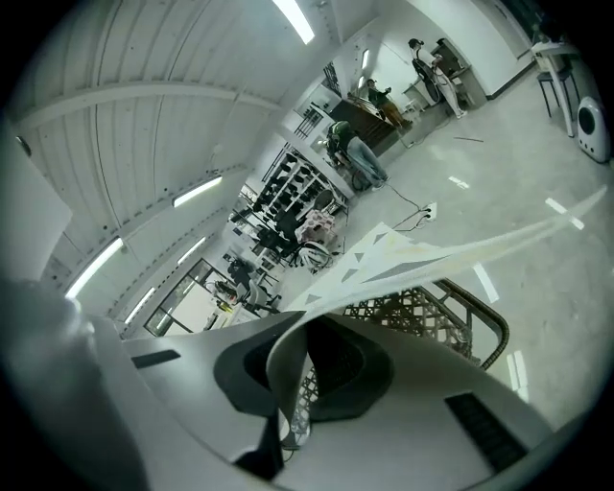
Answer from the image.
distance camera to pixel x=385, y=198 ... 85 in
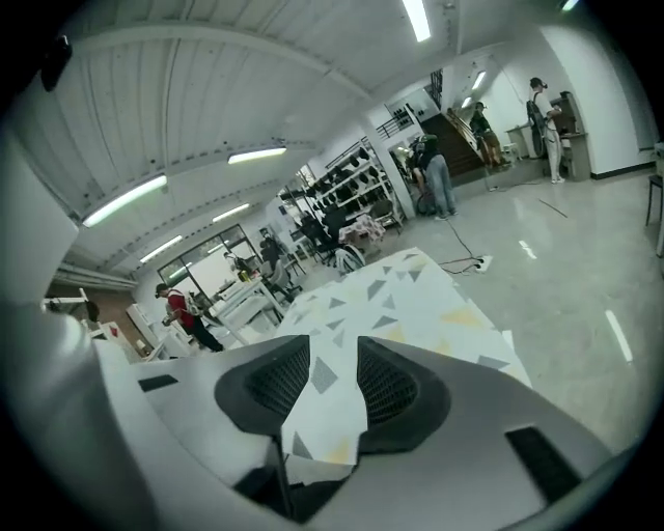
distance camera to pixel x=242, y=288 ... 58 in
